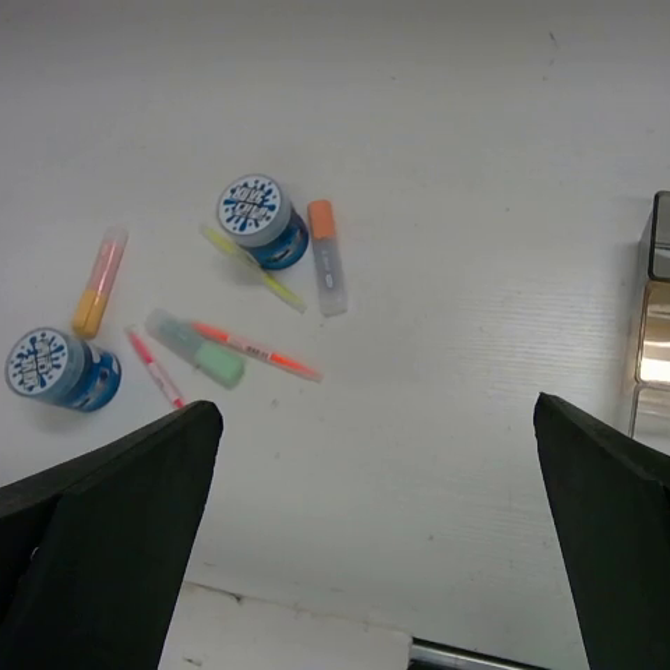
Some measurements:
**Along the tool's pointing axis, how far past the tip is the red-pink pen at (x=158, y=373)?**
23.0 cm

**Please report the left/right offset of the red-pink pen at (x=158, y=373) from the gripper.**
21.8 cm left

